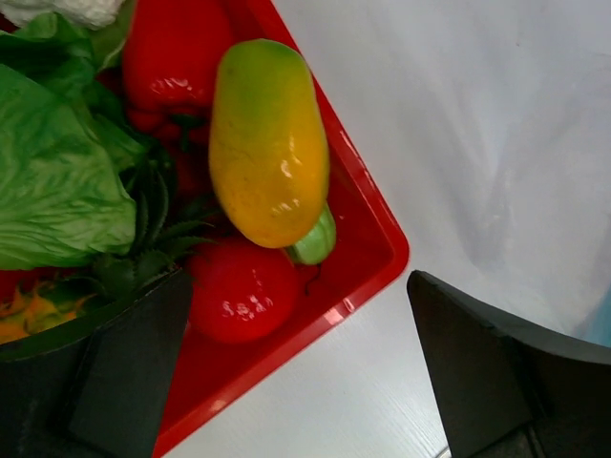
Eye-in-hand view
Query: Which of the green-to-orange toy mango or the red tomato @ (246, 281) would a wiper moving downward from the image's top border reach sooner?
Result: the green-to-orange toy mango
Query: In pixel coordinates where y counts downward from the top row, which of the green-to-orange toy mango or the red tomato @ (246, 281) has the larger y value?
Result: the red tomato
